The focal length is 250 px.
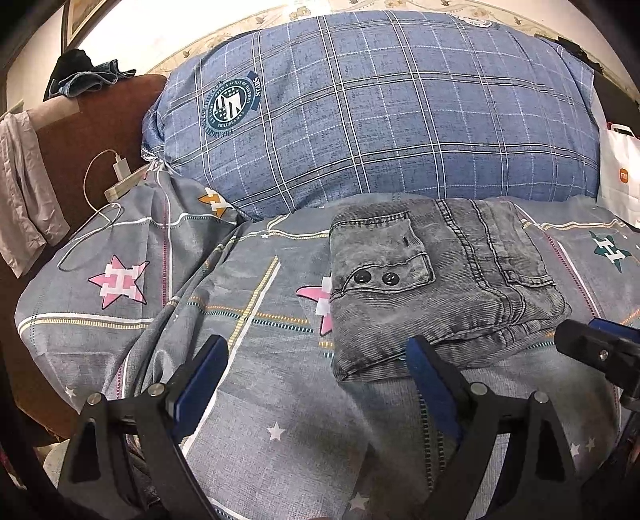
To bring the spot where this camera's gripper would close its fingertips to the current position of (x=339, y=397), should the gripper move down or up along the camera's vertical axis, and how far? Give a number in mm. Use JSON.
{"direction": "down", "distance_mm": 59}

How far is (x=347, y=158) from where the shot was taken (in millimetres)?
438

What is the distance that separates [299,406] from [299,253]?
0.224 meters

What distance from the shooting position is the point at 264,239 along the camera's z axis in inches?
16.18

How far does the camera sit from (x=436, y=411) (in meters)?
0.068

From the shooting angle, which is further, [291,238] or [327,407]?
[291,238]

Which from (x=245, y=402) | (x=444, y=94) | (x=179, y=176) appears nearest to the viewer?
(x=245, y=402)

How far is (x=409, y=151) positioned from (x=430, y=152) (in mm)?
43

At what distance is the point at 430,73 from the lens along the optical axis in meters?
0.347

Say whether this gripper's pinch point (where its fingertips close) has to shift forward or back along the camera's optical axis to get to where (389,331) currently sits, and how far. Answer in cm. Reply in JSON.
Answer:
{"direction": "forward", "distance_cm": 2.8}

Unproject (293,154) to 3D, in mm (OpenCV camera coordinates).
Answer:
(-50, -225, 452)

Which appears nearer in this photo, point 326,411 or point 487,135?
point 326,411

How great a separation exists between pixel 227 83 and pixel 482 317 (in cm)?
63.6

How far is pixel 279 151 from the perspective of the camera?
1.492 ft

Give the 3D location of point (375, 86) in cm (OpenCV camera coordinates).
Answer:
(11.2, -35.9, 38.2)

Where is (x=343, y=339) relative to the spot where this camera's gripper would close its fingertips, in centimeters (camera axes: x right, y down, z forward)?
(1.8, 1.7, 4.2)

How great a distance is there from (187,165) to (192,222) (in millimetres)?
205

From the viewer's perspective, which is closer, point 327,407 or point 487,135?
point 327,407

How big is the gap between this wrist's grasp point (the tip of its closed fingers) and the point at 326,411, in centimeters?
7.2

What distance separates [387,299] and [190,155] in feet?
1.816

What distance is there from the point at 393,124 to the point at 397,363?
1.411ft

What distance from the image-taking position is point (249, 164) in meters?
0.472

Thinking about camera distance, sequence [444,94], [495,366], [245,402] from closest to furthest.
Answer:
[495,366], [245,402], [444,94]

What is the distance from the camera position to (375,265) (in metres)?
0.213

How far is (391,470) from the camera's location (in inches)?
4.26

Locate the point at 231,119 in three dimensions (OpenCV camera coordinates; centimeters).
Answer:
(-19.5, -32.9, 45.1)

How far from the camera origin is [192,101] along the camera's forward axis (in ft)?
1.471
